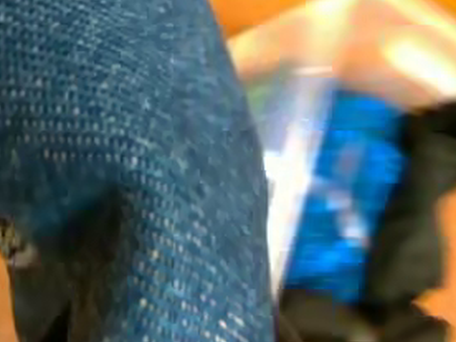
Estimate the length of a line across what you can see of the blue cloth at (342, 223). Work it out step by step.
Actual span ~ 15.6 cm
Opposite edges: (326, 291), (374, 98)
Apparent span = sqrt((374 - 326)**2 + (291 - 98)**2) = 199 px
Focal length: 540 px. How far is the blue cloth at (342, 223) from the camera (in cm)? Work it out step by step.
Depth = focal length * actual span / apparent span = 540 * 15.6 / 199 = 42.3 cm
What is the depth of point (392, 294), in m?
0.42
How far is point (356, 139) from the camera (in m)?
0.41
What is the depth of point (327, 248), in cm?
41.3
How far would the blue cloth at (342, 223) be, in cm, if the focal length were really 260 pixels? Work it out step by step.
Depth = focal length * actual span / apparent span = 260 * 15.6 / 199 = 20.4 cm
